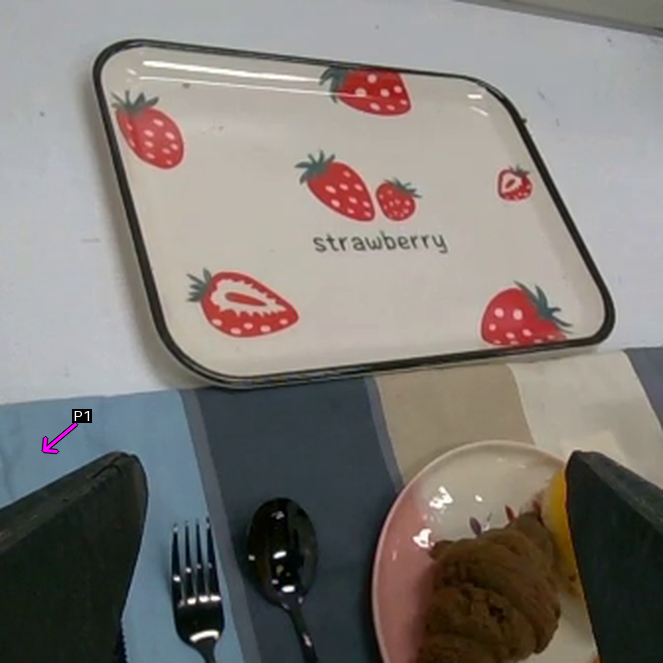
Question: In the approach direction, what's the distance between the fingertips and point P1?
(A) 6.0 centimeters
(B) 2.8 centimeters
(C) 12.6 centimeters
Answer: (C)

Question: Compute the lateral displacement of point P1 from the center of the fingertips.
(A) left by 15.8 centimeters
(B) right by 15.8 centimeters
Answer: (A)

